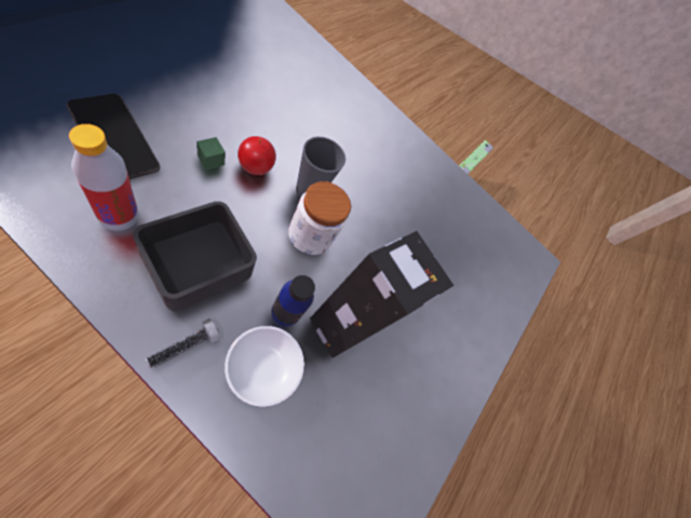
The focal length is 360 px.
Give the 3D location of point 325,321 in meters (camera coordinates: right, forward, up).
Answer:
(-0.027, 0.485, -0.084)

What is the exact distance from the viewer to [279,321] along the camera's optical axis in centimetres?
50.1

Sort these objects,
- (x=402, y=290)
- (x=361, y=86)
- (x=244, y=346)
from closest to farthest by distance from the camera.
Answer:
(x=402, y=290) → (x=244, y=346) → (x=361, y=86)

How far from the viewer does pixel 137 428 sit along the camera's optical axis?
3.746 feet

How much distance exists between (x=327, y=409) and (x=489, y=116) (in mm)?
2637

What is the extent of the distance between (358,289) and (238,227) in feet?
0.702

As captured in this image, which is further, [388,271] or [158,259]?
[158,259]

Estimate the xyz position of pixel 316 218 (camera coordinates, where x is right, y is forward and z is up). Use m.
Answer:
(-0.039, 0.486, 0.055)

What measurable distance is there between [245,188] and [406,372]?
38.9 centimetres

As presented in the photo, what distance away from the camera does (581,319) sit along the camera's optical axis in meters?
2.022

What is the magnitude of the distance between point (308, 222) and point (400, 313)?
219 mm

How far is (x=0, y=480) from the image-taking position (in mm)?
992

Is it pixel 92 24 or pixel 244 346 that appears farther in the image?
pixel 92 24

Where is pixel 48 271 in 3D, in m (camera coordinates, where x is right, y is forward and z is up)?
(-0.367, 0.443, -0.015)

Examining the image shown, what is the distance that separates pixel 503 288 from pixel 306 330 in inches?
15.71

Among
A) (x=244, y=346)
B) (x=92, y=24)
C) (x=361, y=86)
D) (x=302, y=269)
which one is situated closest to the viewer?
(x=244, y=346)

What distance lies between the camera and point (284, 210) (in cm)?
59.3

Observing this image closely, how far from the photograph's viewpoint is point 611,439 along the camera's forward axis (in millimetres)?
1748

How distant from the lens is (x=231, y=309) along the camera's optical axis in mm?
499

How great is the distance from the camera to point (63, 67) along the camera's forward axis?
1.856 feet

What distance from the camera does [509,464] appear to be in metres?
1.516

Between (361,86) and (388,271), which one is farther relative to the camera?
(361,86)

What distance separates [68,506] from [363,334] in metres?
1.182
